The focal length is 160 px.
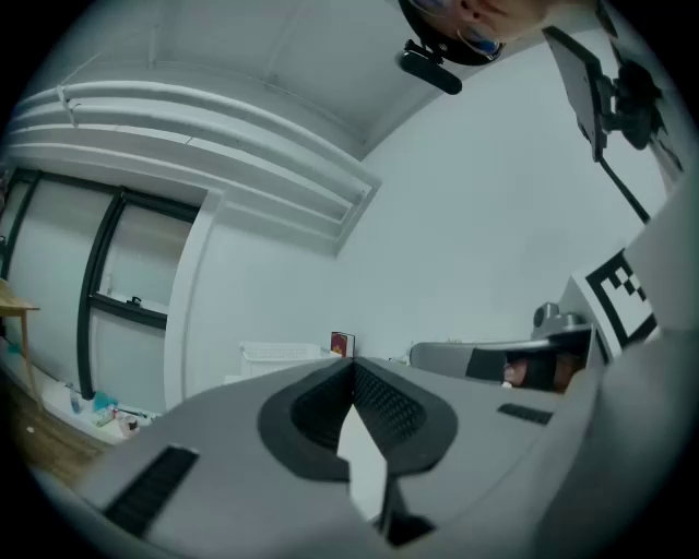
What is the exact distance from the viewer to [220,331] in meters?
0.76

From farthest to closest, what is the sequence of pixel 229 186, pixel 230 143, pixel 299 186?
pixel 299 186 → pixel 229 186 → pixel 230 143

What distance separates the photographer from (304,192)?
118.5 cm

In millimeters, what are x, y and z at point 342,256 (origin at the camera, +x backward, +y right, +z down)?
(-1244, -76, -157)

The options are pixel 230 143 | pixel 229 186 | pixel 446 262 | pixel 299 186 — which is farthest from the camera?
pixel 299 186

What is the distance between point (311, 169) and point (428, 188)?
0.73 m

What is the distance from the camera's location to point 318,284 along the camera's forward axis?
122.2cm

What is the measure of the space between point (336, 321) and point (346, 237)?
25.10 inches

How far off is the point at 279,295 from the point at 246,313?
238 mm

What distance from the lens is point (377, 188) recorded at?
41.81 inches

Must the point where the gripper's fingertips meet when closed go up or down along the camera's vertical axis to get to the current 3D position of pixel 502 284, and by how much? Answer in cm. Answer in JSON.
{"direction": "up", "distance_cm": 3.0}

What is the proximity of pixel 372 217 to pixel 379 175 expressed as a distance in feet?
1.22

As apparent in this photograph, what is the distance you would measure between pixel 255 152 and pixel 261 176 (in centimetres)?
23.5

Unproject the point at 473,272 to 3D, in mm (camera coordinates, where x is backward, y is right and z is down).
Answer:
(-483, 408, -14)

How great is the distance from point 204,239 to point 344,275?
91.2 cm

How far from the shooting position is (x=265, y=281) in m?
0.99

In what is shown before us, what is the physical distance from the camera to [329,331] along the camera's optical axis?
114.8 cm

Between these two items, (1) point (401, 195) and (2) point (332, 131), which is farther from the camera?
(2) point (332, 131)

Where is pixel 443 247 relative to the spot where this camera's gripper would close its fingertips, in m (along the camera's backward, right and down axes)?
(-0.483, 0.351, -0.169)

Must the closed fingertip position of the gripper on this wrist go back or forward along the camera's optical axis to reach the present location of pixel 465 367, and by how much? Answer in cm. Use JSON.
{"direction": "back", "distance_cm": 2.0}

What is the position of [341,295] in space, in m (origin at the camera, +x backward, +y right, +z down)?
(-1.119, -0.076, 0.129)

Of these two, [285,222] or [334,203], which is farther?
[334,203]

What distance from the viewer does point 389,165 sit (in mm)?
1010

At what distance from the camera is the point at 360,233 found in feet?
3.63

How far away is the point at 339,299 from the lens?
113.6 cm

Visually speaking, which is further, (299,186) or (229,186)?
(299,186)

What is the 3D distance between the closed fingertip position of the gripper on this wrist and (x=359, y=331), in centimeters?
81.5
